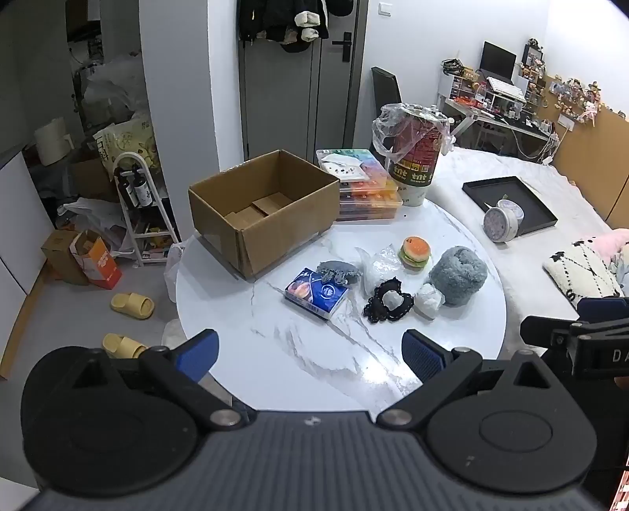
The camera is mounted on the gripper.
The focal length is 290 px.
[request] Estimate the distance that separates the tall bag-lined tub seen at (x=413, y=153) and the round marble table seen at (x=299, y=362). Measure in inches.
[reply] 17.1 in.
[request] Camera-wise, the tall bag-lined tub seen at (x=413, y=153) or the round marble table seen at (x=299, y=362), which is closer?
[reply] The round marble table.
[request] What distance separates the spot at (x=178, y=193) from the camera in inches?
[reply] 44.9 in.
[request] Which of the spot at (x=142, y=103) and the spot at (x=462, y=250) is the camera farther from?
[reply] The spot at (x=142, y=103).
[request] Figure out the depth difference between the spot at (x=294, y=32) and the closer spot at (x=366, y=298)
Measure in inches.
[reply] 33.6 in.
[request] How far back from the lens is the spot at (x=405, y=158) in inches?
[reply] 21.2 in.
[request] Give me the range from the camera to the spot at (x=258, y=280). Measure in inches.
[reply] 17.3 in.
